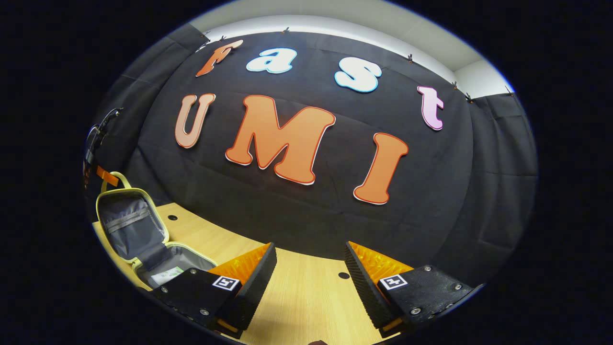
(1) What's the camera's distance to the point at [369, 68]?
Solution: Approx. 47.1 cm.
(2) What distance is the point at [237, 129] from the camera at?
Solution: Approx. 52.0 cm.
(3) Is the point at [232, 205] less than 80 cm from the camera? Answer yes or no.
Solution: Yes.
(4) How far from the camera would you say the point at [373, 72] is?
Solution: Approx. 47.2 cm.
